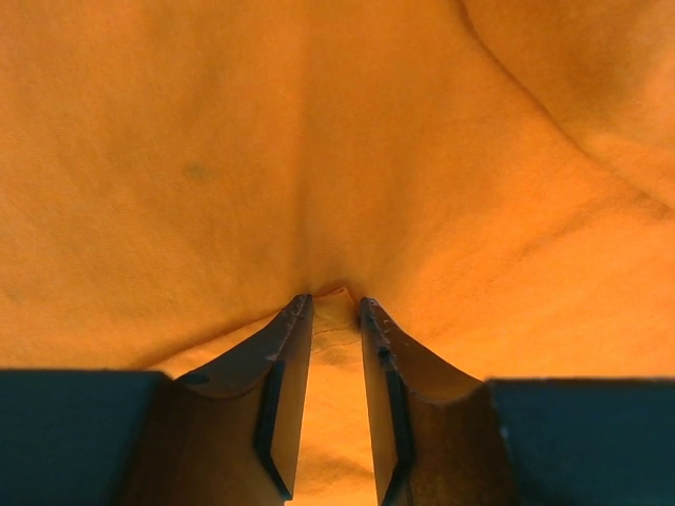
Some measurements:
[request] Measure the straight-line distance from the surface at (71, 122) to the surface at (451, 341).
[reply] about 15.2 centimeters
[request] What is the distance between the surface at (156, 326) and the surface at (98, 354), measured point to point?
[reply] about 2.6 centimeters
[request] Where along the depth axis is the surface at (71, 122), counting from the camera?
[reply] about 12.0 centimeters
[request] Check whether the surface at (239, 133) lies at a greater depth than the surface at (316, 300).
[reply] no
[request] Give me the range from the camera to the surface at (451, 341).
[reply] about 16.6 centimeters
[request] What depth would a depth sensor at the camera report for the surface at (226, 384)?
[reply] about 7.3 centimeters
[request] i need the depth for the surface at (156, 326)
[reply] about 15.2 centimeters
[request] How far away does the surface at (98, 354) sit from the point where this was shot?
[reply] about 15.5 centimeters
